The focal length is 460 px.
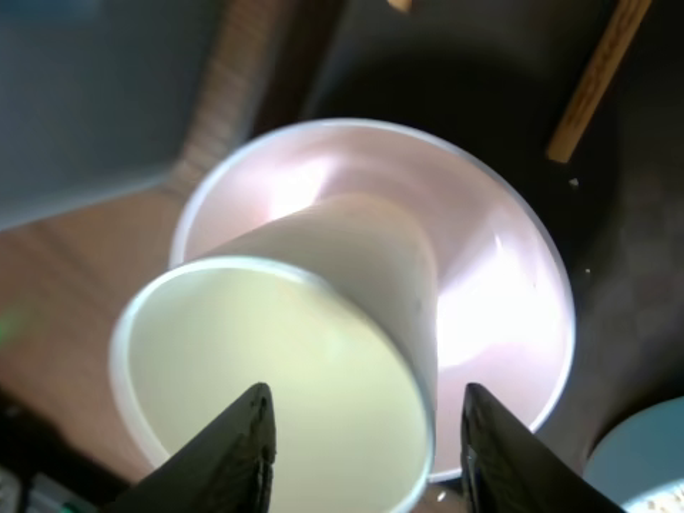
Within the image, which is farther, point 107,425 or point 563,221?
point 107,425

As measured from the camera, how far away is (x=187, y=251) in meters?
0.147

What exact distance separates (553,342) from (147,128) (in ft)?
0.497

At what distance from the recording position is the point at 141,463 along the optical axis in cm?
28.2

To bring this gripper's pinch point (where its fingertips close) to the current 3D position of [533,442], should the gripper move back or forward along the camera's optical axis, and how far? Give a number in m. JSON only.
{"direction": "back", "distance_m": 0.024}

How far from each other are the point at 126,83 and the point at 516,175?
128mm

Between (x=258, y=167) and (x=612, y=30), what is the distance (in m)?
0.111

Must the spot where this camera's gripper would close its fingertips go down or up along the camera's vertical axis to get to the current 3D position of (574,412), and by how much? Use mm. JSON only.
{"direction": "down", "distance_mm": 29}

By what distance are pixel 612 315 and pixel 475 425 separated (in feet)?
0.353

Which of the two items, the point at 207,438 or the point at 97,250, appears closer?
the point at 207,438

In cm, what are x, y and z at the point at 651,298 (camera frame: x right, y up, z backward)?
(10.9, -1.5, -15.7)

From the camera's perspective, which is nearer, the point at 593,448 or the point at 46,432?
the point at 593,448

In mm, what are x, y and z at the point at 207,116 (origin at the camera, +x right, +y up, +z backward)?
(-52, 54, -180)

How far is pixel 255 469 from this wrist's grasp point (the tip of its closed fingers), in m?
0.022

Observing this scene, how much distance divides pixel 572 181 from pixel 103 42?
0.481ft

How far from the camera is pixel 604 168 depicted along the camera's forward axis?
0.145 m

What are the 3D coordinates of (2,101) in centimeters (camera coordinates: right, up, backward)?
(-8.0, 3.6, -11.1)

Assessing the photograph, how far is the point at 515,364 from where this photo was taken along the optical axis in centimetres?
14.9

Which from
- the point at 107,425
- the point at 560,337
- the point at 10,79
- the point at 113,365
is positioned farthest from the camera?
the point at 107,425

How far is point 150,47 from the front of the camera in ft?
0.470

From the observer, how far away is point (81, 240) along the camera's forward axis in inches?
8.88

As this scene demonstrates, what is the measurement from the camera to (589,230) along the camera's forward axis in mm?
154

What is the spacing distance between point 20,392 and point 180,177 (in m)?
0.197

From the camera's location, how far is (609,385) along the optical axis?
17.4 cm

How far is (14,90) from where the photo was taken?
0.112 meters

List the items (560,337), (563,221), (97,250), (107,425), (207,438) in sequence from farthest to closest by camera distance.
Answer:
(107,425) → (97,250) → (563,221) → (560,337) → (207,438)

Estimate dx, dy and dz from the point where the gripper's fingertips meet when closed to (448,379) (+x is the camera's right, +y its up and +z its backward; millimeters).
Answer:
(35, -11, -75)
